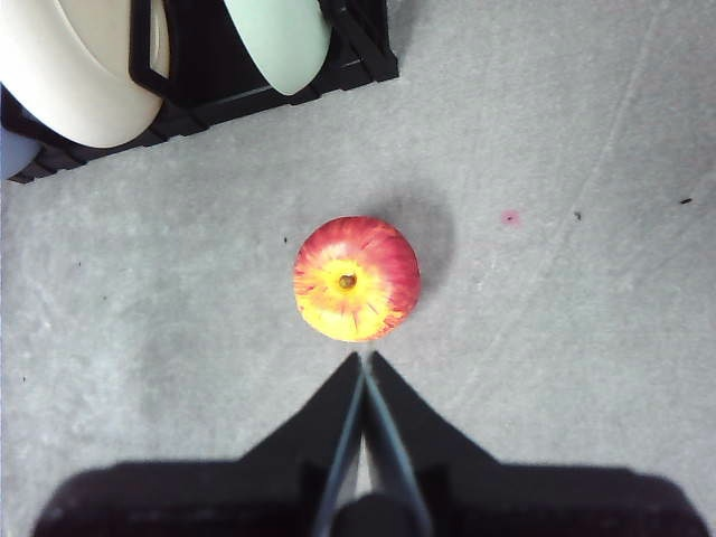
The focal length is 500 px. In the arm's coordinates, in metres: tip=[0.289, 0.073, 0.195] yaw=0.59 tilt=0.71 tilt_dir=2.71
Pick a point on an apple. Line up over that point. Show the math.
Apple: at (356, 273)
Spot straight below the gripper: (491, 372)
Gap right in the picture ≈ -0.060 m
Gap up in the picture ≈ 0.052 m
Picture right, in the arm's axes = (cos(yaw), sin(yaw)) = (cos(0.59), sin(0.59)) = (0.831, 0.556)
Picture up, in the arm's axes = (-sin(yaw), cos(yaw)) = (-0.556, 0.831)
Move = gap right · picture right + gap up · picture up = -0.060 · (0.831, 0.556) + 0.052 · (-0.556, 0.831) = (-0.079, 0.010) m
Target = tip + move = (0.289, 0.073) + (-0.079, 0.010) = (0.210, 0.083) m
Distance to move = √((-0.079)² + 0.010²) = 0.080 m
Lined up to begin with (within 0.02 m)? 0.080 ≥ 0.02, so no
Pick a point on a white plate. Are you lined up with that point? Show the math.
White plate: at (63, 47)
Spot straight below the gripper: (491, 372)
Gap right in the picture ≈ -0.203 m
Gap up in the picture ≈ 0.175 m
Picture right, in the arm's axes = (cos(yaw), sin(yaw)) = (cos(0.59), sin(0.59)) = (0.831, 0.556)
Picture up, in the arm's axes = (-sin(yaw), cos(yaw)) = (-0.556, 0.831)
Move = gap right · picture right + gap up · picture up = -0.203 · (0.831, 0.556) + 0.175 · (-0.556, 0.831) = (-0.266, 0.033) m
Target = tip + move = (0.289, 0.073) + (-0.266, 0.033) = (0.023, 0.106) m
Distance to move = √((-0.266)² + 0.033²) = 0.268 m
Lined up (within 0.02 m)? 0.268 ≥ 0.02, so no
